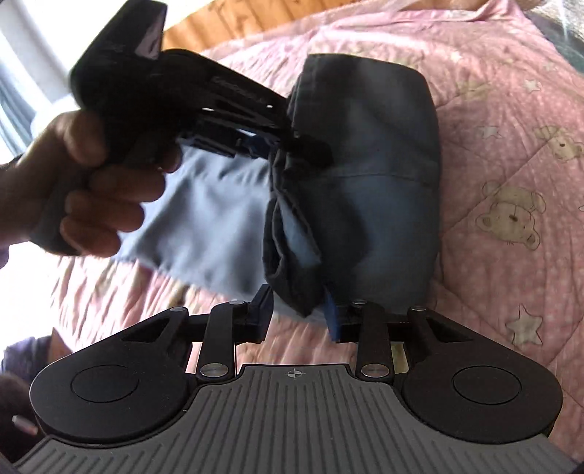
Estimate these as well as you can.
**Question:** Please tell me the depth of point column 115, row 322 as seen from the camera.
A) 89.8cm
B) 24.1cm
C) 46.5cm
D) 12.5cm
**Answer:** B) 24.1cm

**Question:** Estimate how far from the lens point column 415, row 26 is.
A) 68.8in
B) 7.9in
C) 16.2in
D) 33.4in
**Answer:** C) 16.2in

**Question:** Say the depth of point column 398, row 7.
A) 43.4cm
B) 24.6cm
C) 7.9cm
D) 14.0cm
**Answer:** A) 43.4cm

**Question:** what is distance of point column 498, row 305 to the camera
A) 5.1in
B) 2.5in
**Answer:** A) 5.1in

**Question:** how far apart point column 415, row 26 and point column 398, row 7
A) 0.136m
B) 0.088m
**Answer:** B) 0.088m

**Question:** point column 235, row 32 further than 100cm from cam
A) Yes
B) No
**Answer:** B) No

